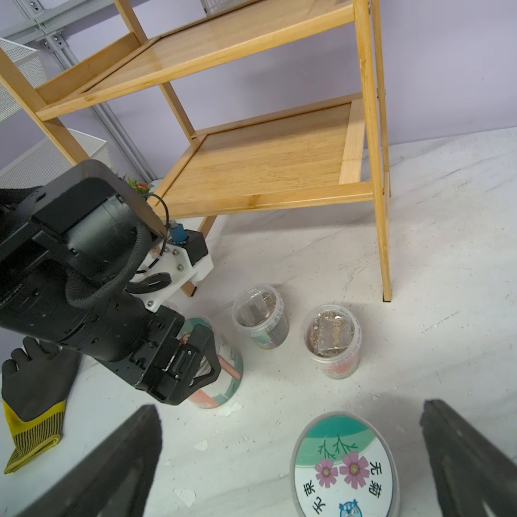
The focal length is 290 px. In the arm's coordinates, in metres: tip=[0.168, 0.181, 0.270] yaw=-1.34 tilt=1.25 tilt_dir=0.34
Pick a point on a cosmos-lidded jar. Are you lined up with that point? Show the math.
Cosmos-lidded jar: pixel (346, 466)
Where the gripper would land if it went straight down: (366, 495)
Gap right in the picture ≈ -0.012 m
Gap up in the picture ≈ 0.017 m
Picture right, in the arm's axes = (cos(yaw), sin(yaw)) = (cos(-1.34), sin(-1.34)) = (0.229, -0.973)
Picture up, in the arm's axes = (-sin(yaw), cos(yaw)) = (0.973, 0.229)
Move = gap right · picture right + gap up · picture up = -0.012 · (0.229, -0.973) + 0.017 · (0.973, 0.229) = (0.014, 0.016) m
Target = tip + move = (0.168, 0.181) + (0.014, 0.016) = (0.182, 0.197) m
Distance to move = √(0.014² + 0.016²) = 0.021 m
Lined up (within 0.02 m)? 0.021 ≥ 0.02, so no
